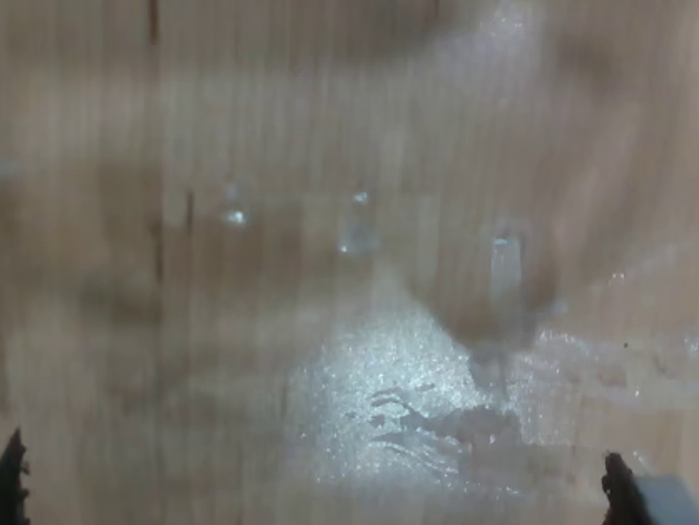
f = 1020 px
Query: please estimate depth for point (12, 104)
Answer in a sentence.
Result: It's roughly 5.7 inches from the lens.
Query: How far from the camera would you say point (137, 214) is? Tell me briefly.
Result: 6.0 inches or so.
Query: Which lies at a shorter distance from the camera: point (352, 368) or point (19, 62)? Tell me briefly.
Result: Going with point (19, 62).
Query: Are the camera and point (72, 7) more than 10 inches apart?
Result: No
